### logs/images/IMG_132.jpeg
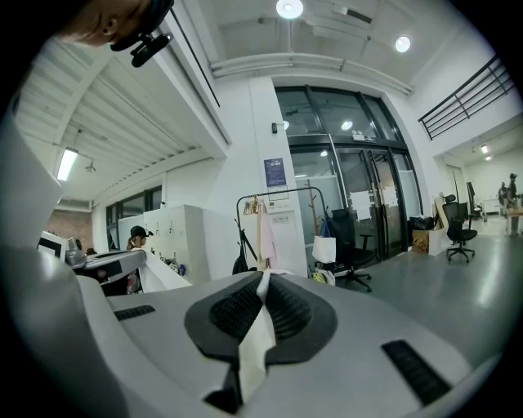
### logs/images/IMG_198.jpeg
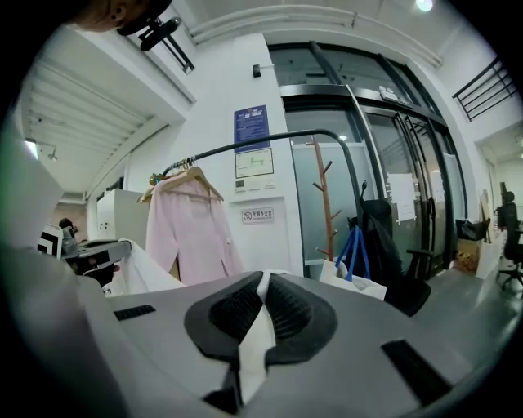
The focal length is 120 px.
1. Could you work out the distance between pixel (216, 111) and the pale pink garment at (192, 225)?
Somewhere around 3.9 ft.
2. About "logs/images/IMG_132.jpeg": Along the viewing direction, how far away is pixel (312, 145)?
It's roughly 7.3 ft from the lens.
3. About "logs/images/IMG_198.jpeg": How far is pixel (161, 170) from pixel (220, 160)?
About 2.7 ft.
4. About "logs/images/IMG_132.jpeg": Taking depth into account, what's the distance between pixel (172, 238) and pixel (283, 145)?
7.3 ft or so.
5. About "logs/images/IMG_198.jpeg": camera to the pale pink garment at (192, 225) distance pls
Its depth is about 1.6 ft.
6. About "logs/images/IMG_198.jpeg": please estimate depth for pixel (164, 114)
Estimated at 3.0 ft.
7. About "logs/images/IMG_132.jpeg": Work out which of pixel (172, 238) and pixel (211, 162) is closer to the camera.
pixel (172, 238)
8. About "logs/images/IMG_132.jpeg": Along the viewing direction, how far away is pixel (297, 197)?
Roughly 6.1 ft.
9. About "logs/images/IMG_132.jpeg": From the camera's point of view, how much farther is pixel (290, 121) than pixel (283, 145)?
About 1.8 ft further away.
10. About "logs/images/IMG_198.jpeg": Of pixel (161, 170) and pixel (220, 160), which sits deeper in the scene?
That would be pixel (161, 170).
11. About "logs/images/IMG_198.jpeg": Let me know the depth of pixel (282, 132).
It's roughly 2.9 ft from the lens.
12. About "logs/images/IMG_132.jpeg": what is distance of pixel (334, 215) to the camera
Approximately 6.2 ft.
